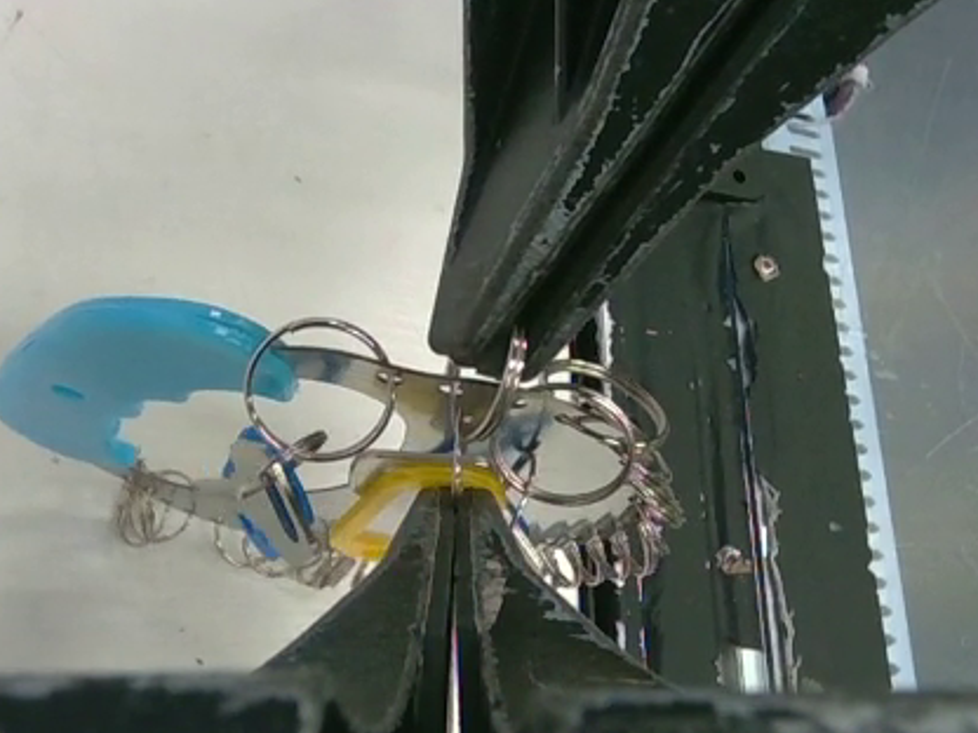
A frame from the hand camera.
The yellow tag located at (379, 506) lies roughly 1.3cm from the fingertips.
